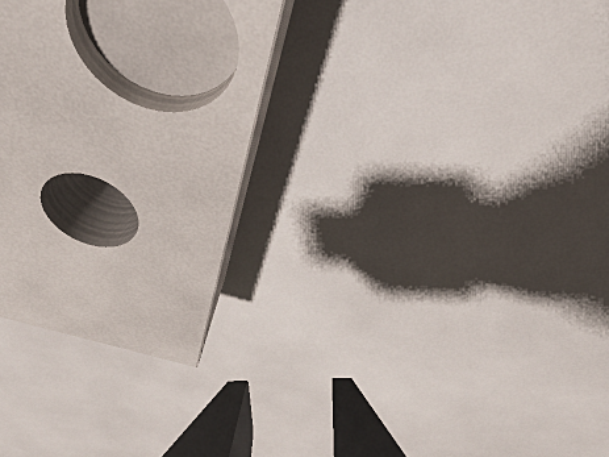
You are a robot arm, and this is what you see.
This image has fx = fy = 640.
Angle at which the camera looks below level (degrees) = 46
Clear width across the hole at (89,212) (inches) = 1.0
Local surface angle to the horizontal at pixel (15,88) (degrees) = 0
